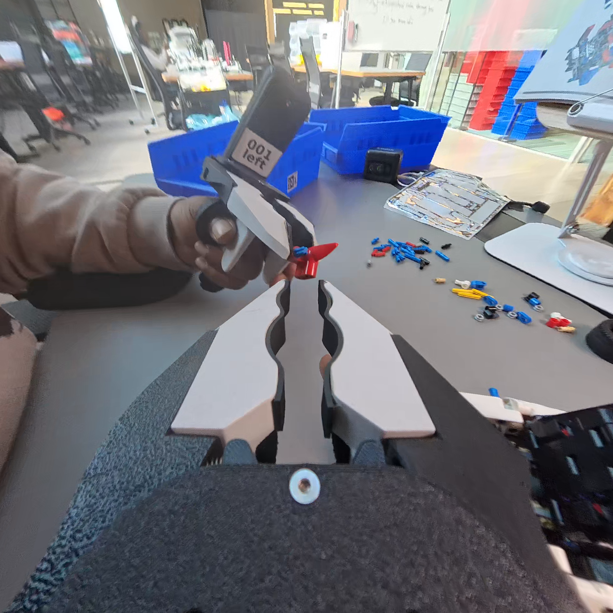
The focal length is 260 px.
How far is the spot at (204, 411) from where the picture was taken, in cm?
Answer:
6.7
What's the distance from my viewpoint to the spot at (587, 456), in cm?
Answer:
11.9
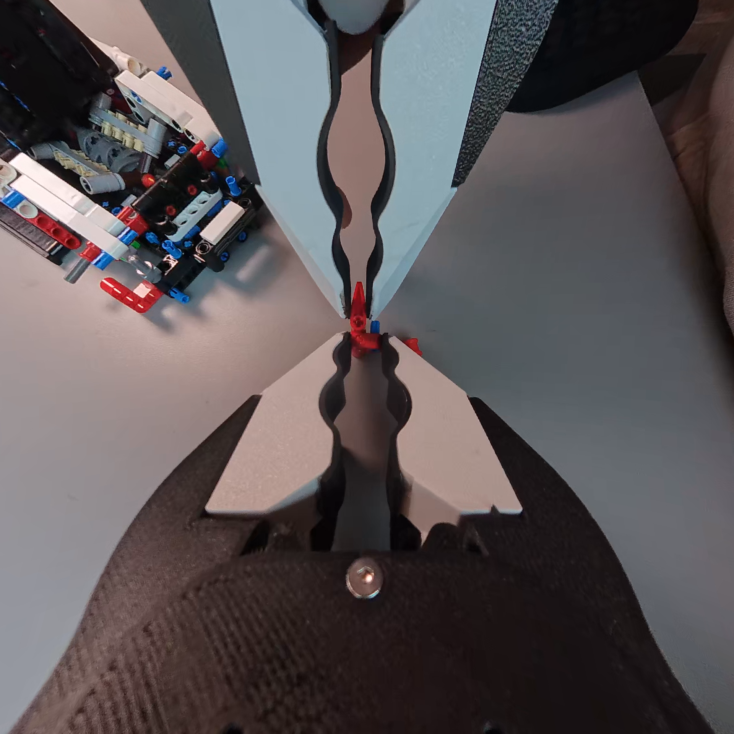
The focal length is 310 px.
How far is the spot at (718, 562) from where the picture was taken, in cm?
Answer:
13.1
What's the distance from my viewpoint to the spot at (199, 460), in cm?
Answer:
7.4
